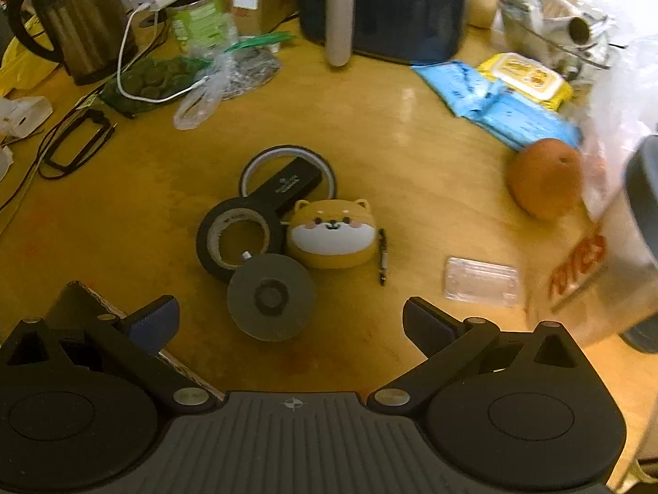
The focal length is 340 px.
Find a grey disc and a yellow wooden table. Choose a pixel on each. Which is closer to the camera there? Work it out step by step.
Grey disc: at (271, 296), depth ≈ 22.0 cm
Yellow wooden table: at (388, 137), depth ≈ 35.8 cm
Compare the depths: 22.0 < 35.8
Answer: grey disc
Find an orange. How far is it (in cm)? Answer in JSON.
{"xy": [544, 178], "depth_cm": 24.2}
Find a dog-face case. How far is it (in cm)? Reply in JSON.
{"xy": [334, 232], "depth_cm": 24.7}
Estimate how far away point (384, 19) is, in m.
0.39
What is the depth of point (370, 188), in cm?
32.1
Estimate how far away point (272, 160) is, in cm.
34.0
